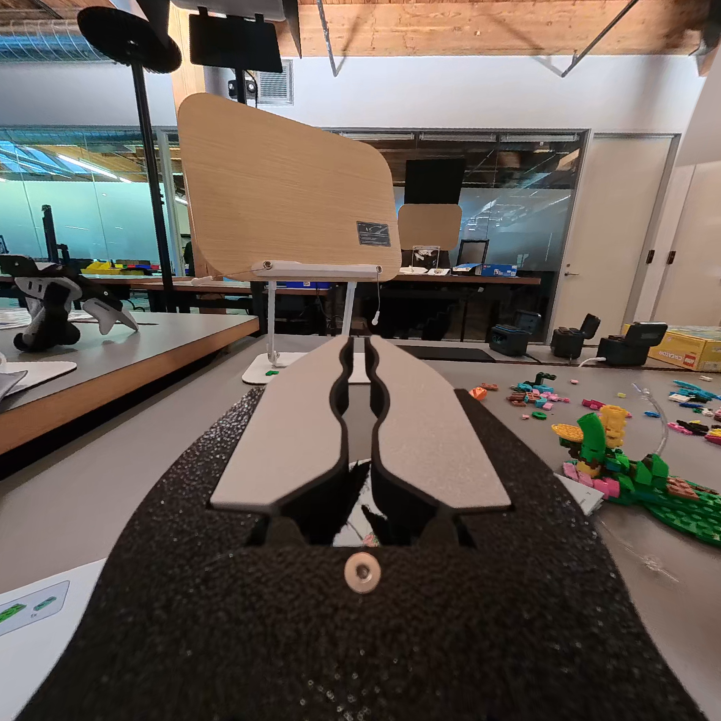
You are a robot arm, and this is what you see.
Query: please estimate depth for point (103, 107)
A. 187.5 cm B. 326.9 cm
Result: B. 326.9 cm
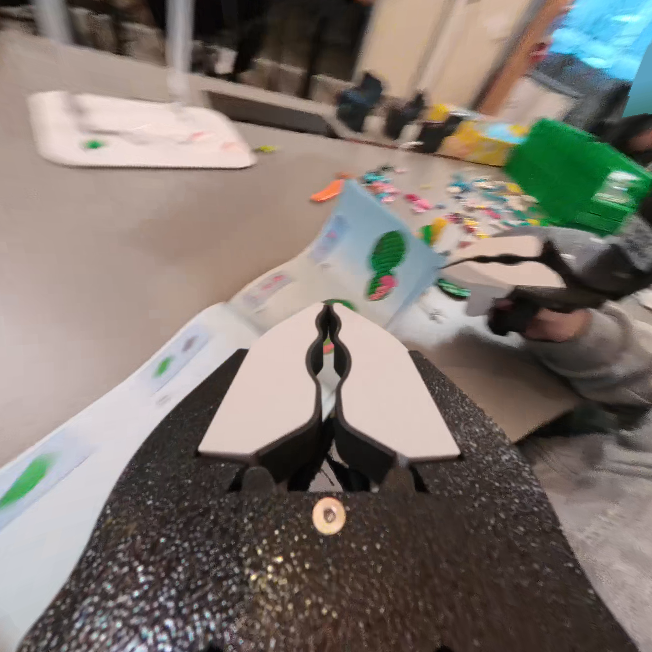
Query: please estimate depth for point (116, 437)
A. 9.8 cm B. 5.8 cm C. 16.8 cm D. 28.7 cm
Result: C. 16.8 cm
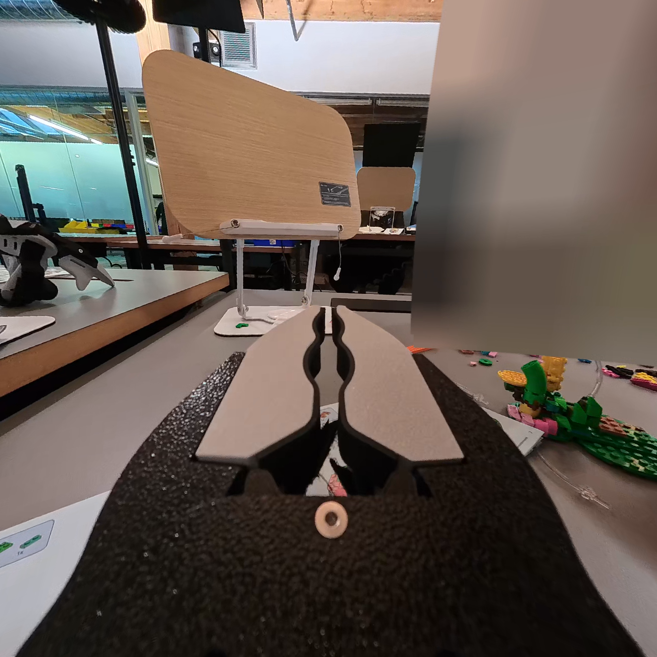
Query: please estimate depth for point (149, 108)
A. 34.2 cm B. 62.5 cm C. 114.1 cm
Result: A. 34.2 cm
